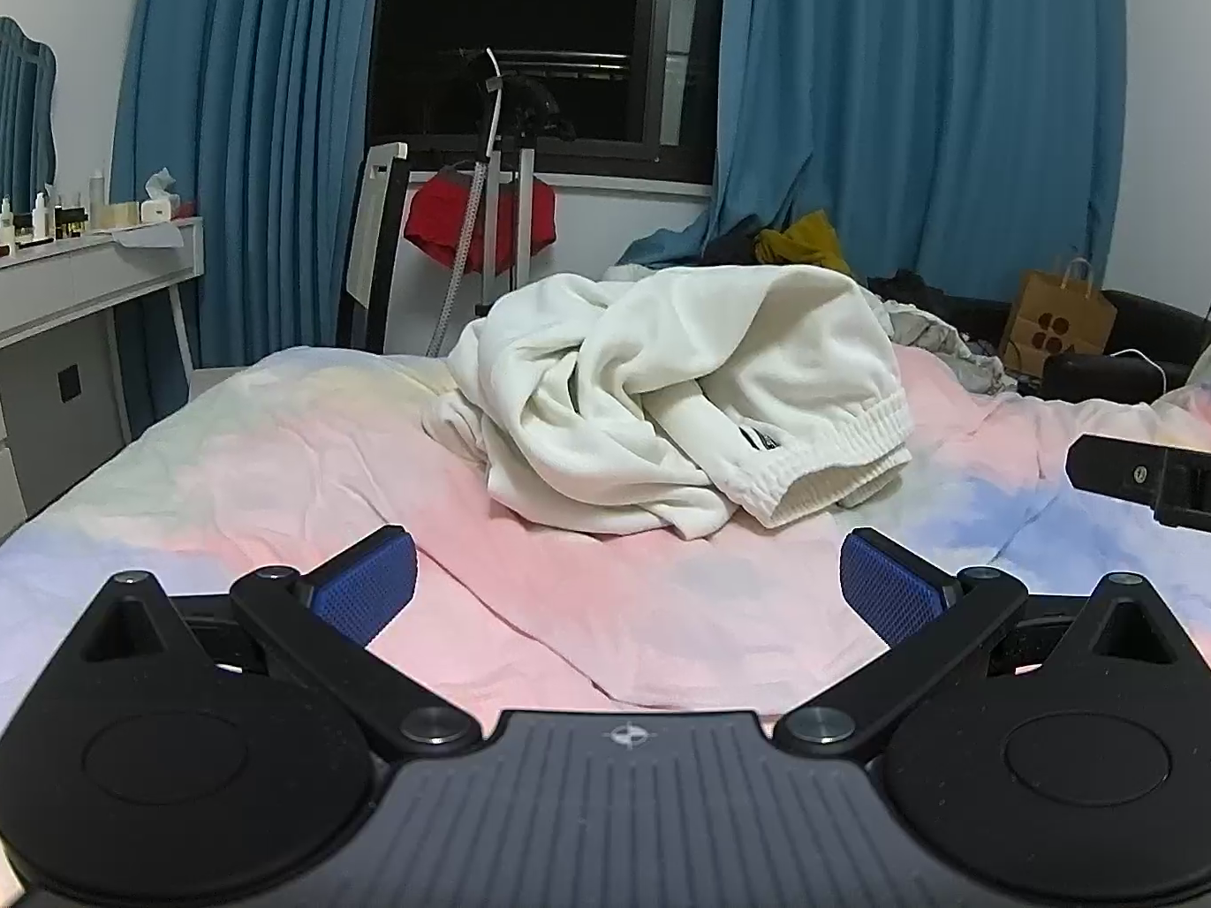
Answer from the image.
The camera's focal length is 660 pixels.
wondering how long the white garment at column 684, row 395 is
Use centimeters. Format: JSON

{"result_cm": 44.8}

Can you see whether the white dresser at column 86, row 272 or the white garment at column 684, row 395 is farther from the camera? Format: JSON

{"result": "white dresser"}

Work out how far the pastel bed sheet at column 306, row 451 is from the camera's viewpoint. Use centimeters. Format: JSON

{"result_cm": 55.4}

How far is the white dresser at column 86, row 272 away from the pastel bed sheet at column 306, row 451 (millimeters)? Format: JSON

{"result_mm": 1183}

